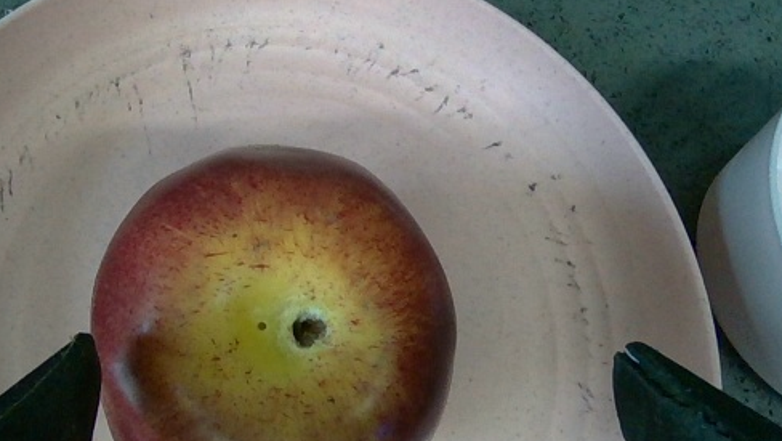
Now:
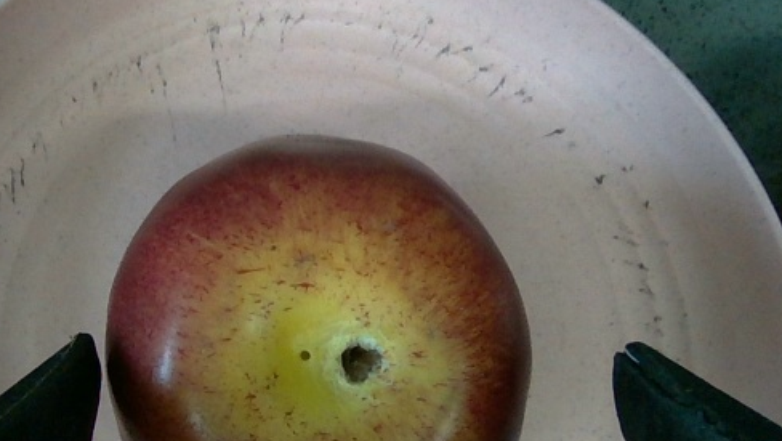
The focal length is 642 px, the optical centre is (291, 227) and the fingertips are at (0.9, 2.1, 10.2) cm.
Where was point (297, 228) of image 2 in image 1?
[254, 219]
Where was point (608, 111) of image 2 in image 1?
[538, 126]
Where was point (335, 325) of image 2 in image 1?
[286, 300]
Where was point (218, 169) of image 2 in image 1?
[189, 172]
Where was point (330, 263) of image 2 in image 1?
[282, 248]
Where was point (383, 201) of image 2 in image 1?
[327, 197]
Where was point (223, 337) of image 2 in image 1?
[193, 309]
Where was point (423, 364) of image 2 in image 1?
[359, 330]
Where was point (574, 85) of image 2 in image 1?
[508, 104]
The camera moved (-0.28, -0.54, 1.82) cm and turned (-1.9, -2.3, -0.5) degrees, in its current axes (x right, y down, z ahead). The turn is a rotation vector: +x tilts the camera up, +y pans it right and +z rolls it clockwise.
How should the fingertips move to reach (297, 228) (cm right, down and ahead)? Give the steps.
Same point in image 1: (254, 219)
Lens distortion: small
Without the rotation = (254, 219) rotated by (1.9, 2.3, 0.5) degrees = (280, 198)
Shift in y = 198 − 228 = -30 px
Pixels from centre = 198 − 227 = -29 px
Depth = (focal length × move down − pixels from centre × move ahead) ÷ shift = (642 × (-0.54) − (-29) × 1.82) ÷ (-30) = (-346.68 − (-52.78)) ÷ (-30) = -293.9 ÷ (-30) = 9.8 cm
Right of the camera = (x − centre x) × depth ÷ focal length = (297 − 291) × 9.8 ÷ 642 = 0.1 cm
Down from the camera = (y − centre y) × depth ÷ focal length = (228 − 227) × 9.8 ÷ 642 = 0.0 cm
From the fingertips = (right, down, depth) − fingertips = (0.1, 0.0, 9.8) − (0.9, 2.1, 10.2) = (-0.8, -2.1, -0.4) cm
Between the fingers? no
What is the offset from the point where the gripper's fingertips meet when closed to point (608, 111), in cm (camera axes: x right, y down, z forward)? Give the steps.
Same point in image 1: (538, 126)
Lens distortion: small
Without the rotation = (538, 126) rotated by (1.9, 2.3, 0.5) degrees = (571, 105)
Shift in x = 571 − 608 = -37 px
Pixels from centre = 571 − 291 = 280 px
Depth = (focal length × move right − pixels from centre × move ahead) ÷ shift = (642 × (-0.28) − 280 × 1.82) ÷ (-37) = (-179.76 − 509.6) ÷ (-37) = -689.36 ÷ (-37) = 18.6 cm
Right of the camera = (x − centre x) × depth ÷ focal length = (608 − 291) × 18.6 ÷ 642 = 9.2 cm
Down from the camera = (y − centre y) × depth ÷ focal length = (111 − 227) × 18.6 ÷ 642 = -3.4 cm
From the fingertips = (right, down, depth) − fingertips = (9.2, -3.4, 18.6) − (0.9, 2.1, 10.2) = (8.3, -5.5, 8.4) cm
Between the fingers? no
